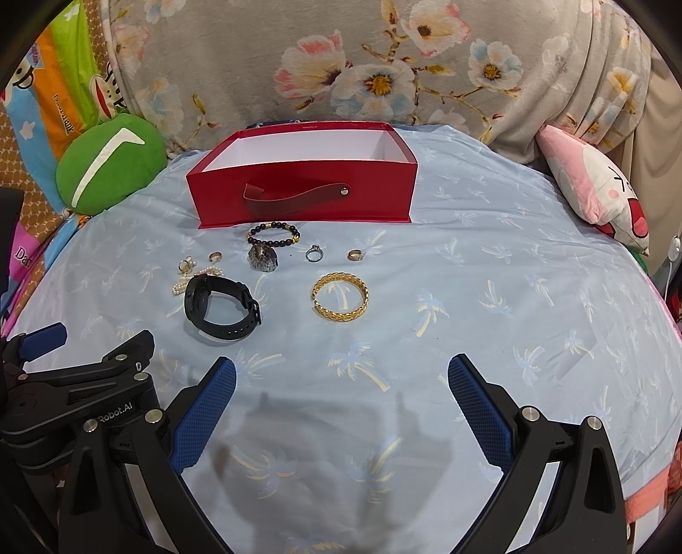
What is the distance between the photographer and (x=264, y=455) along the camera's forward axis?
0.162m

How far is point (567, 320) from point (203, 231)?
526 millimetres

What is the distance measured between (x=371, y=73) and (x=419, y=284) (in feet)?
1.822

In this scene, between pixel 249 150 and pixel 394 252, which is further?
pixel 249 150

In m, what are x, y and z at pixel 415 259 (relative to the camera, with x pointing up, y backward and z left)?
(0.033, -0.311, -0.089)

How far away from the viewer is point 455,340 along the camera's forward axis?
0.233 metres

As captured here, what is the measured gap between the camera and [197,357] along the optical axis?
0.218 meters

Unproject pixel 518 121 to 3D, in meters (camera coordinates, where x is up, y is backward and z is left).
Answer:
(0.454, -0.500, -0.483)

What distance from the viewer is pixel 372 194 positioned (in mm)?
343

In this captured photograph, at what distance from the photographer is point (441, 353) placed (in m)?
0.224

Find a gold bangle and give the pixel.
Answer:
[341, 297]

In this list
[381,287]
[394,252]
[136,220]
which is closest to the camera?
[381,287]

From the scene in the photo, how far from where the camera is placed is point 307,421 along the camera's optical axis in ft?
0.602

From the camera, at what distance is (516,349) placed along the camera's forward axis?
0.222 metres

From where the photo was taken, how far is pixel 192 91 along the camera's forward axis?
47.0 centimetres

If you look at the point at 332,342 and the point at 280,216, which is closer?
the point at 332,342

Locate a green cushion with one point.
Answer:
[107, 171]

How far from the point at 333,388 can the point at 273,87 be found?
67.8 centimetres

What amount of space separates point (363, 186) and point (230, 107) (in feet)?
1.693
